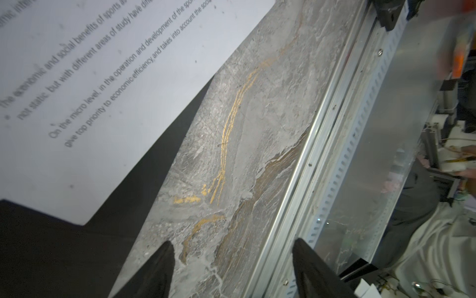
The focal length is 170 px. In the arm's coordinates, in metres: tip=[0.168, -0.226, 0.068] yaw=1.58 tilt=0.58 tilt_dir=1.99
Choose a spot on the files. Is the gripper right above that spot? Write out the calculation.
Files: at (103, 90)
Going straight down, the gripper lands at: (195, 201)
Error right in the image ≈ -0.051 m
Error up in the image ≈ 0.082 m
Image right, in the arm's axes = (cos(yaw), sin(yaw)) = (cos(1.58), sin(1.58)) = (-0.009, 1.000)
Image up, in the arm's axes = (-sin(yaw), cos(yaw)) = (-1.000, -0.009)
Move = error right * image right + error up * image up = -0.051 * (-0.009, 1.000) + 0.082 * (-1.000, -0.009) = (-0.082, -0.052) m
Target = tip + move = (0.168, -0.226) + (-0.082, -0.052) = (0.086, -0.278) m
Length of the move = sqrt((-0.082)^2 + (-0.052)^2) = 0.097 m
Lined up (within 0.02 m)? 0.097 >= 0.02, so no
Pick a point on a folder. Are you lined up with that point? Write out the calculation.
Folder: at (51, 252)
Going straight down, the gripper lands at: (195, 201)
Error right in the image ≈ -0.089 m
Error up in the image ≈ -0.004 m
Image right, in the arm's axes = (cos(yaw), sin(yaw)) = (cos(1.58), sin(1.58)) = (-0.009, 1.000)
Image up, in the arm's axes = (-sin(yaw), cos(yaw)) = (-1.000, -0.009)
Move = error right * image right + error up * image up = -0.089 * (-0.009, 1.000) + (-0.004) * (-1.000, -0.009) = (0.005, -0.089) m
Target = tip + move = (0.168, -0.226) + (0.005, -0.089) = (0.173, -0.315) m
Length of the move = sqrt(0.005^2 + (-0.089)^2) = 0.089 m
Lined up (within 0.02 m)? 0.089 >= 0.02, so no
